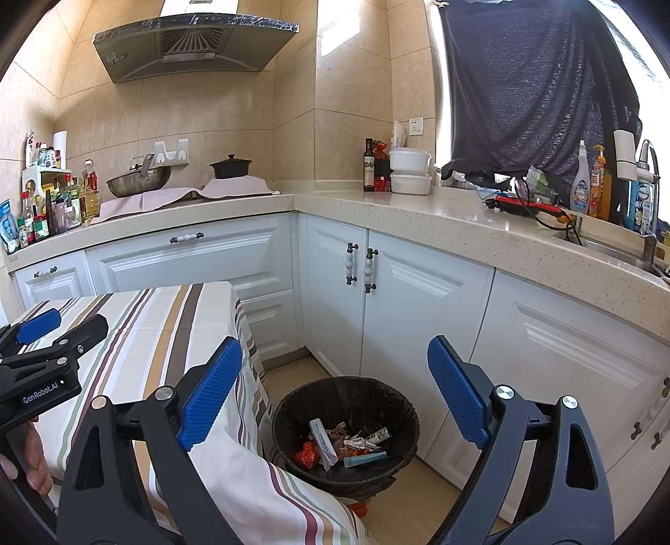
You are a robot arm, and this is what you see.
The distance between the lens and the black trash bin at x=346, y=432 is 49 cm.
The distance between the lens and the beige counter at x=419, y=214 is 46 cm.
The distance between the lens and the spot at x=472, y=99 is 82 cm.
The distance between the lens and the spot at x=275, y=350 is 110 cm.
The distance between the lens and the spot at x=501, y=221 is 42 cm.
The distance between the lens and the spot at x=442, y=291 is 49 cm.
